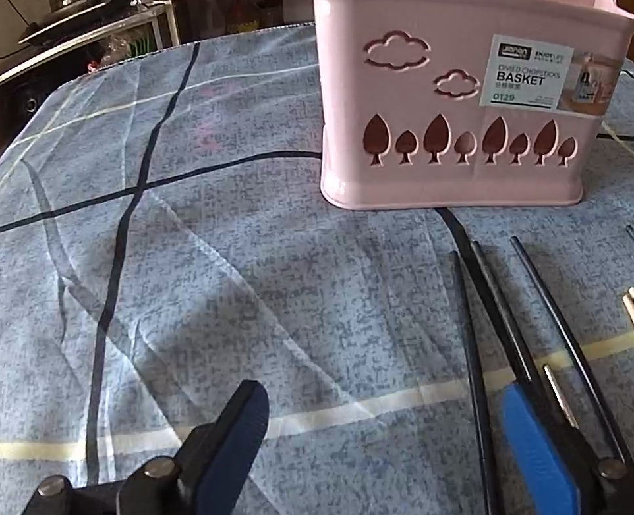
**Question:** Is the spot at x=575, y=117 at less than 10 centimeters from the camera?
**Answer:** no

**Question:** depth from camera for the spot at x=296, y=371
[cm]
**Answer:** 13.6 centimeters

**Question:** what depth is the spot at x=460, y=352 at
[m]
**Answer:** 0.136 meters

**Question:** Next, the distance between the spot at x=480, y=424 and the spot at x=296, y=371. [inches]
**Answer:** 2.5 inches

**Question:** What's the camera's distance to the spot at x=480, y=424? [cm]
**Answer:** 11.5 centimeters

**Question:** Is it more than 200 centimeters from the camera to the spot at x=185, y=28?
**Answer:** no

